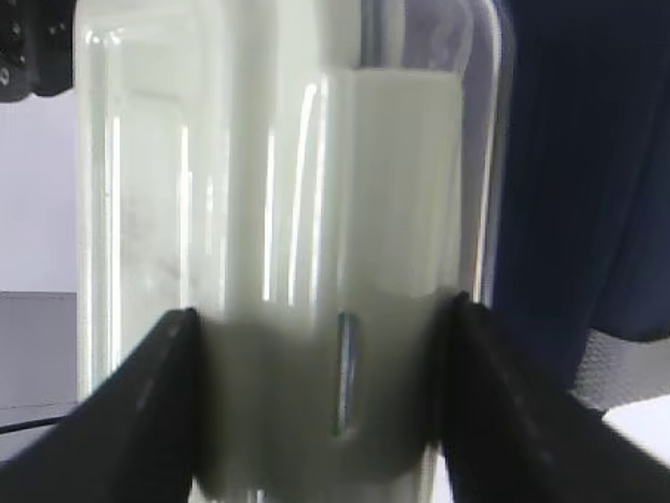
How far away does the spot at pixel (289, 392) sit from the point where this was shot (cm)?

10.1

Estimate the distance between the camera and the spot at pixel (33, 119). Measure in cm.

99.0

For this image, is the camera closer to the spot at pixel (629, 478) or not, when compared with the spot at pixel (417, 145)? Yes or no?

yes

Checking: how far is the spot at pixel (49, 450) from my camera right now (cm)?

7.8

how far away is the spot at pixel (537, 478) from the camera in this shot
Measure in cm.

7.4

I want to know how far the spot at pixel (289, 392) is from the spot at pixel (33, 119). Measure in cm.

99.8

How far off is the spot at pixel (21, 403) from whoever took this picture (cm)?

108.7

